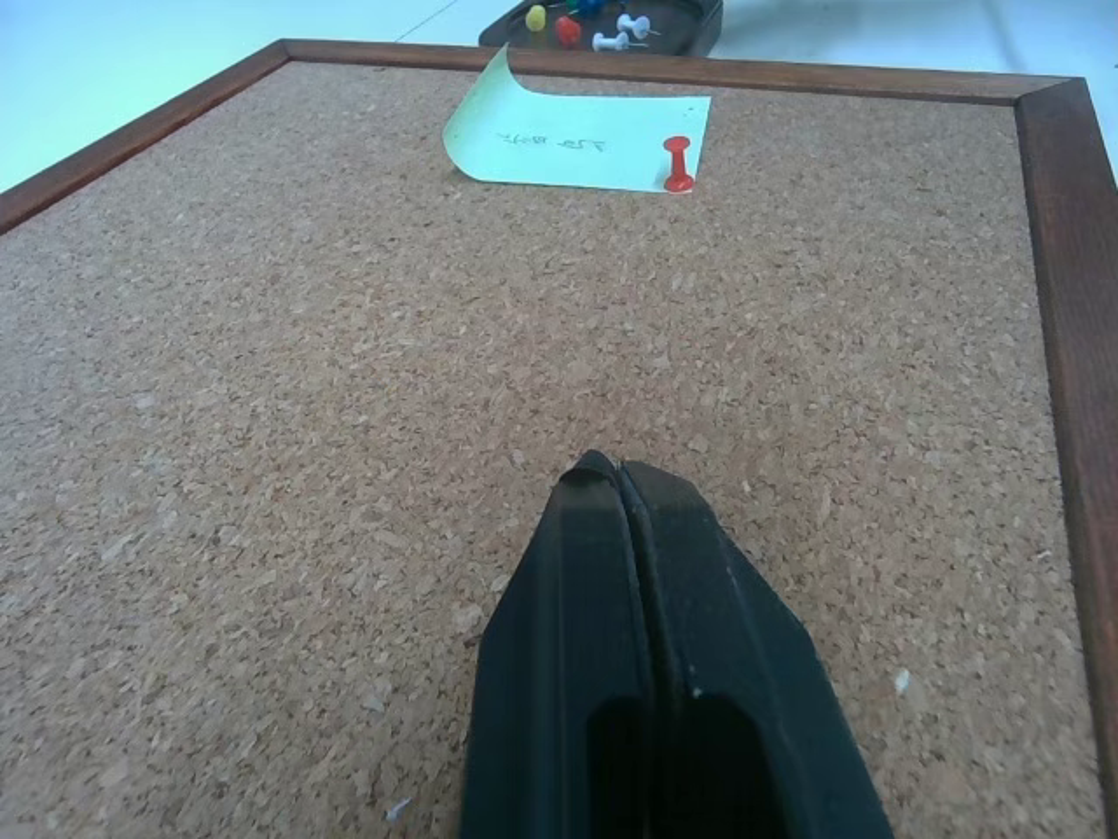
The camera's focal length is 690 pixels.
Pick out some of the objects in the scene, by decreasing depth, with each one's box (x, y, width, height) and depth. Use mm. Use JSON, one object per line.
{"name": "red push pin", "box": [554, 16, 28, 33], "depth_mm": 263}
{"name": "white push pin", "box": [592, 31, 39, 21], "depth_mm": 254}
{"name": "green paper note", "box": [444, 47, 267, 145], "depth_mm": 205}
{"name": "red push pin", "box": [664, 136, 30, 56], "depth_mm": 177}
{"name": "cork board", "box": [0, 65, 1102, 772], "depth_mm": 132}

